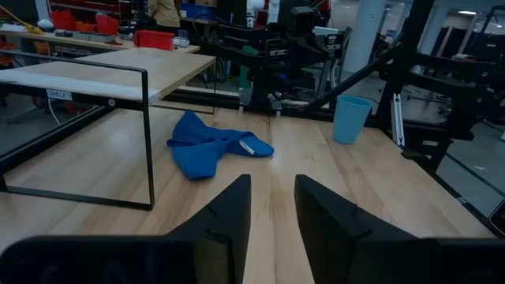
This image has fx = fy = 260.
Q: lateral offset of the blue cloth located at (x=200, y=143) from the gripper fingers?
A: left: 11.5 cm
Q: Ignoring left-right and up-down, how far ahead of the fingers along the approach axis is the blue cloth located at (x=200, y=143)?
A: 36.8 cm
